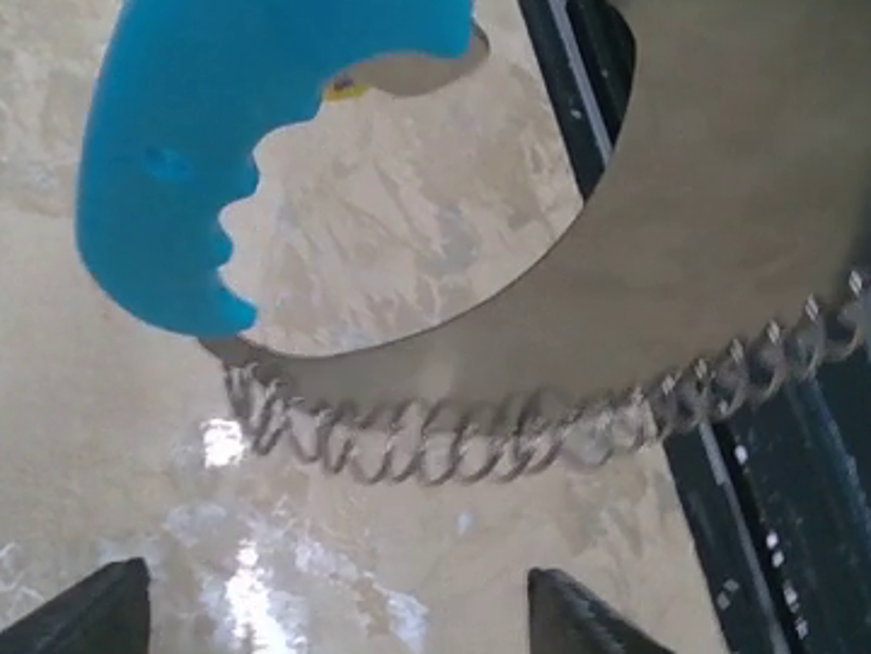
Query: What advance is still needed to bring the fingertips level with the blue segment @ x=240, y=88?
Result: 3.0 centimetres.
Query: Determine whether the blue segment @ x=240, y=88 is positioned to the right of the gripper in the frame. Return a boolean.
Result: False
